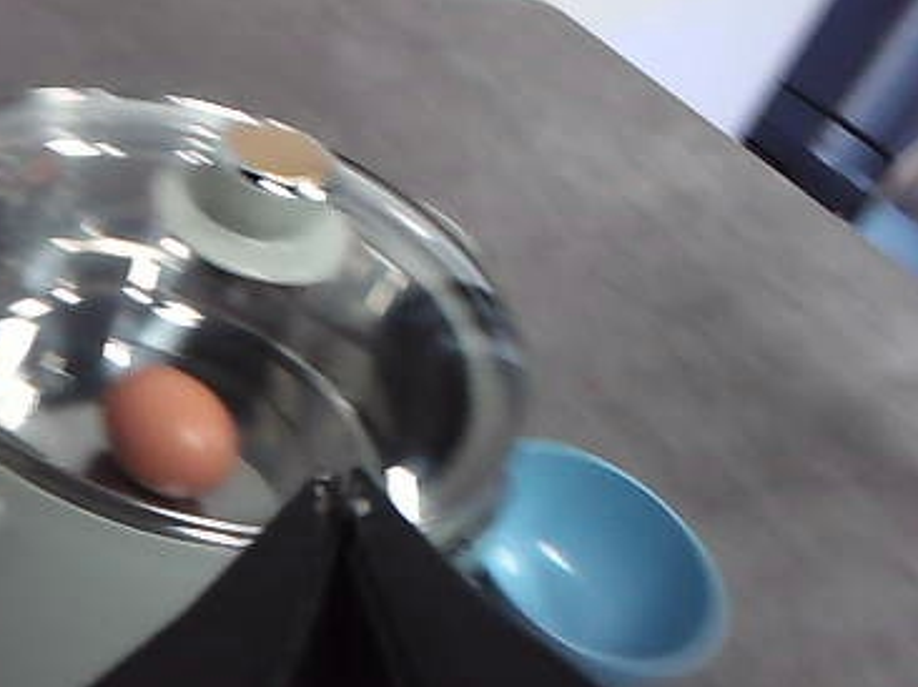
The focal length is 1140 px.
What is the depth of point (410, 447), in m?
0.466
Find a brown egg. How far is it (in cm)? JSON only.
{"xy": [174, 432], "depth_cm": 41.1}
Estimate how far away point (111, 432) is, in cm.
41.8
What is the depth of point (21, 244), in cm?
43.9
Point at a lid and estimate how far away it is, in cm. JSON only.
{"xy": [66, 239], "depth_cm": 45.7}
